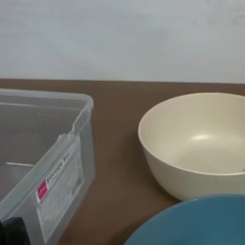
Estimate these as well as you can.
**Question:** Pixel [61, 120] from pixel [159, 162], distance? Measure in centimeters.
**Answer:** 12.7

**Question:** What's the range from the camera to pixel [159, 162]? Measure in centimeters.
**Answer:** 30.8

**Question:** 10 cm — is pixel [239, 242] closer than that to the camera? Return a boolean.
**Answer:** False

**Question:** I'd like to know the distance between pixel [56, 152] and pixel [239, 242]. Measure in centimeters.
**Answer:** 16.8

**Question:** For the log: distance between pixel [24, 215] and pixel [32, 182]? Measure in centimeters.
**Answer:** 2.3

**Question:** closer one? pixel [24, 215] / pixel [61, 120]
**Answer:** pixel [24, 215]

